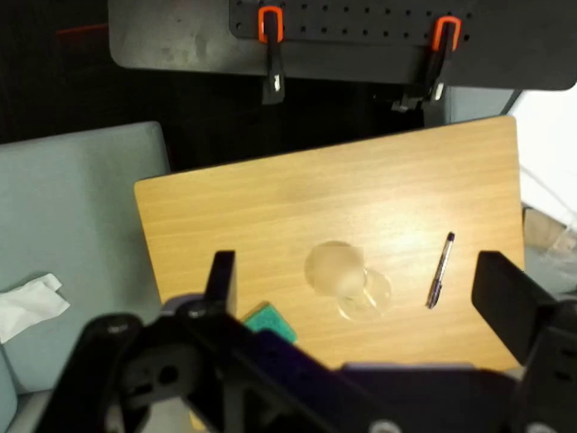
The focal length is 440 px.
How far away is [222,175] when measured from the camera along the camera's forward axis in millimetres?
717

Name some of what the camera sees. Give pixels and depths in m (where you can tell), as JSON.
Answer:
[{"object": "sponge", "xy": [270, 324]}, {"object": "table", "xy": [255, 204], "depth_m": 0.736}]

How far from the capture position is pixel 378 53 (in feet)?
1.755

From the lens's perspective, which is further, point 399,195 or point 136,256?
point 136,256

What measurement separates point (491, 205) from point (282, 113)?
769 mm

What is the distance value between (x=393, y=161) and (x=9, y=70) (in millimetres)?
1183

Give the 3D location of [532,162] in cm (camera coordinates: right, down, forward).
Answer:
(52.4, -11.7, 97.4)

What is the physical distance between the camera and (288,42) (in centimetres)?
51.8

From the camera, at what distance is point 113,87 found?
4.319 ft

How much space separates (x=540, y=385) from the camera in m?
0.082

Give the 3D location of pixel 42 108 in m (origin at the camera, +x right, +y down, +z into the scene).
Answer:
(-0.744, -0.326, 1.307)

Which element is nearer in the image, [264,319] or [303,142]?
[264,319]

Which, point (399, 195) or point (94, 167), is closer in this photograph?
point (399, 195)

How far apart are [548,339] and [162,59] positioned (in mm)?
519

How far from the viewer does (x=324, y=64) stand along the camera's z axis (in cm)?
53.2

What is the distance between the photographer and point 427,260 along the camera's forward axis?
2.613 feet

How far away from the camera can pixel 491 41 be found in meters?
0.550

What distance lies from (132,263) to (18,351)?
1.150ft
